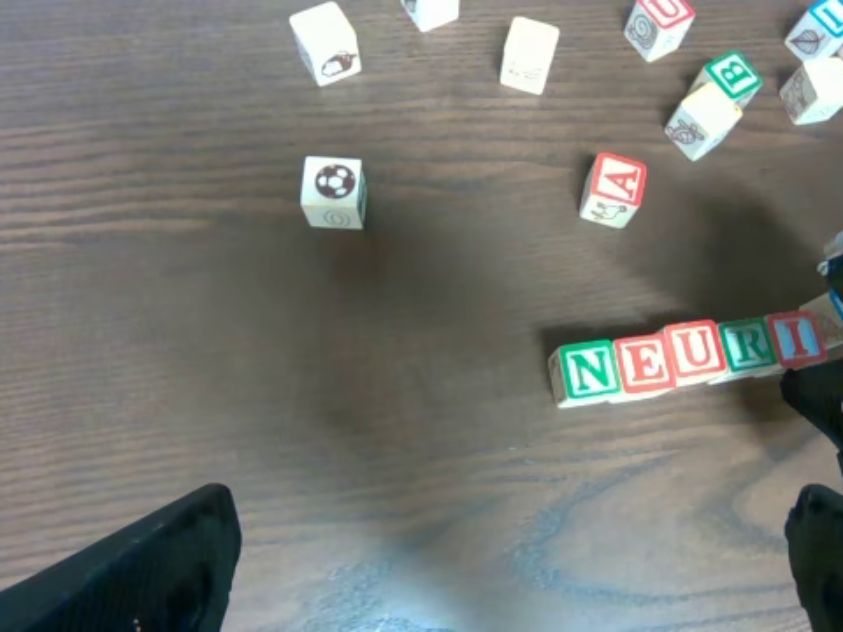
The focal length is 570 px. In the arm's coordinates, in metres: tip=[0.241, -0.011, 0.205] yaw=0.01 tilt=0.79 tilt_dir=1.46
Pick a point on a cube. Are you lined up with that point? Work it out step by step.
Cube: pixel (334, 185)
Where the gripper would land, going straight down: (454, 512)
Offset right in the image ≈ -0.072 m
Offset up in the image ≈ 0.168 m
Image right, in the arm's axes = (cos(yaw), sin(yaw)) = (cos(0.01), sin(0.01)) = (1.000, 0.010)
Image up, in the arm's axes = (-sin(yaw), cos(yaw)) = (-0.010, 1.000)
Move = offset right × image right + offset up × image up = -0.072 × (1.000, 0.010) + 0.168 × (-0.010, 1.000) = (-0.074, 0.167) m
Goal = tip + move = (0.241, -0.011) + (-0.074, 0.167) = (0.167, 0.156) m
Length of the move = √((-0.074)² + 0.167²) = 0.183 m
Lined up (within 0.02 m)? 0.183 ≥ 0.02, so no
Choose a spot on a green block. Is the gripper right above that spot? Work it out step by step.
Green block: pixel (747, 348)
Where the gripper would land, going straight down: (454, 512)
Offset right in the image ≈ 0.155 m
Offset up in the image ≈ 0.086 m
Image right, in the arm's axes = (cos(yaw), sin(yaw)) = (cos(0.01), sin(0.01)) = (1.000, 0.010)
Image up, in the arm's axes = (-sin(yaw), cos(yaw)) = (-0.010, 1.000)
Move = offset right × image right + offset up × image up = 0.155 × (1.000, 0.010) + 0.086 × (-0.010, 1.000) = (0.154, 0.088) m
Goal = tip + move = (0.241, -0.011) + (0.154, 0.088) = (0.395, 0.077) m
Length of the move = √(0.154² + 0.088²) = 0.177 m
Lined up (within 0.02 m)? 0.177 ≥ 0.02, so no
